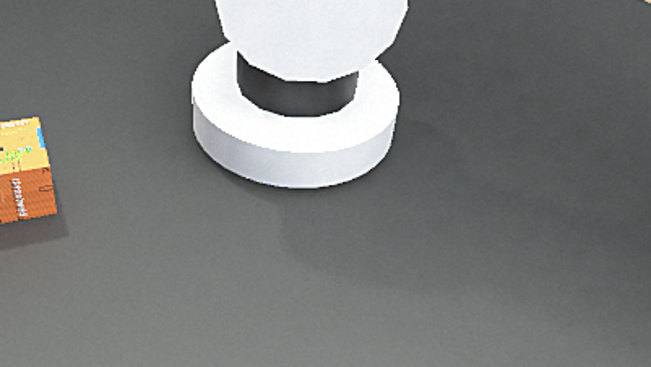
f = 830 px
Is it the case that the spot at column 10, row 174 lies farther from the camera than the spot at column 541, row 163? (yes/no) No.
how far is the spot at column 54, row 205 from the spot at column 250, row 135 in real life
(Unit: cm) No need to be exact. Approximately 11 cm.
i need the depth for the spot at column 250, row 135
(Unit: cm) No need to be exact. Approximately 48 cm.
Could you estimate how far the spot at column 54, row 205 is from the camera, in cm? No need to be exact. Approximately 46 cm.
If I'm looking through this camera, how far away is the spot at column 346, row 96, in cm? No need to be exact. Approximately 50 cm.
